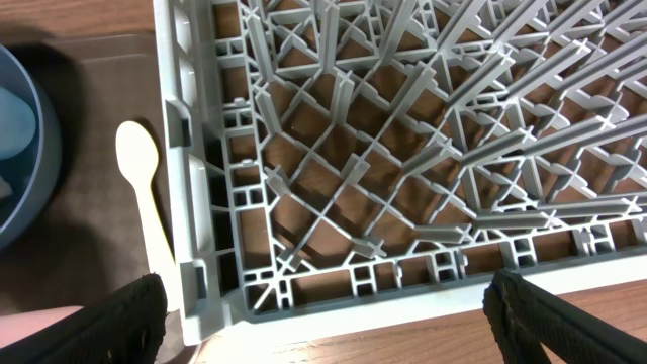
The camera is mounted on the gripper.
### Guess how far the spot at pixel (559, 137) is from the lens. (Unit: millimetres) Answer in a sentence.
The camera sees the spot at pixel (559, 137) at a depth of 237 mm.

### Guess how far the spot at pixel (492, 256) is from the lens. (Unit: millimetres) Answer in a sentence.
The camera sees the spot at pixel (492, 256) at a depth of 275 mm.

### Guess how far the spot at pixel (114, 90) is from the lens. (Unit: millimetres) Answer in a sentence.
The camera sees the spot at pixel (114, 90) at a depth of 295 mm.

